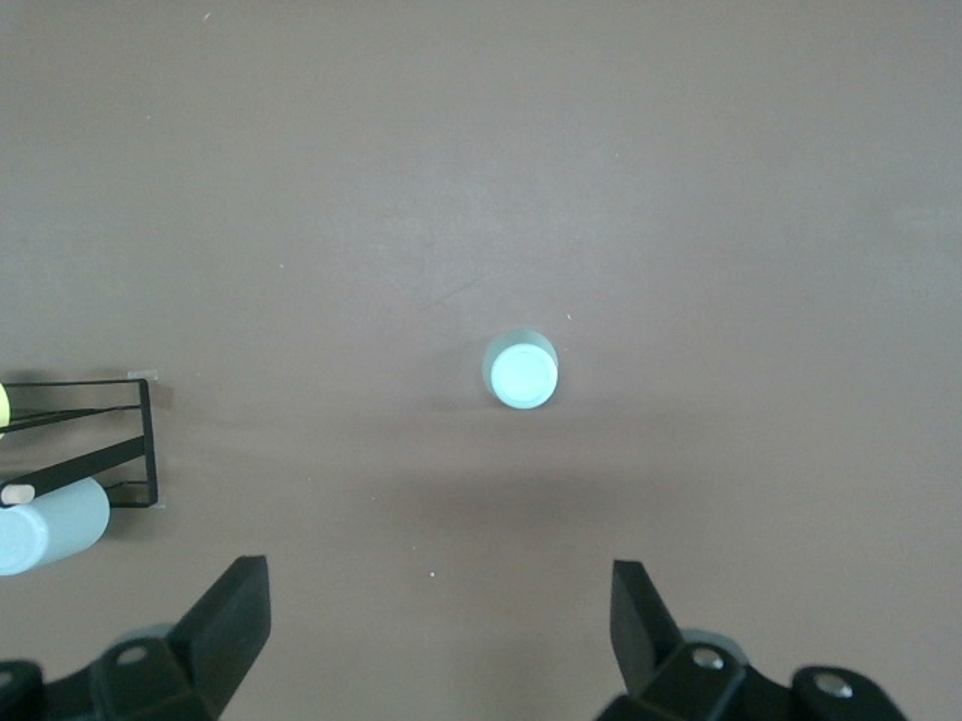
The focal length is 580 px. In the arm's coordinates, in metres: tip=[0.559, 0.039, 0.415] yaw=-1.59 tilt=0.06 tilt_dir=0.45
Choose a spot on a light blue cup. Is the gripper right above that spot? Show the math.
Light blue cup: pixel (519, 367)
Going straight down, the gripper lands at: (482, 397)
Gap right in the image ≈ 0.034 m
Gap up in the image ≈ 0.036 m
Image right, in the arm's axes = (cos(yaw), sin(yaw)) = (cos(-1.59), sin(-1.59)) = (-0.019, -1.000)
Image up, in the arm's axes = (-sin(yaw), cos(yaw)) = (1.000, -0.019)
Move = gap right × image right + gap up × image up = 0.034 × (-0.019, -1.000) + 0.036 × (1.000, -0.019) = (0.035, -0.035) m
New position = tip + move = (0.559, 0.039) + (0.035, -0.035) = (0.594, 0.004) m
Length of the move = √(0.035² + (-0.035)²) = 0.049 m
Lined up (within 0.02 m)? 0.049 ≥ 0.02, so no
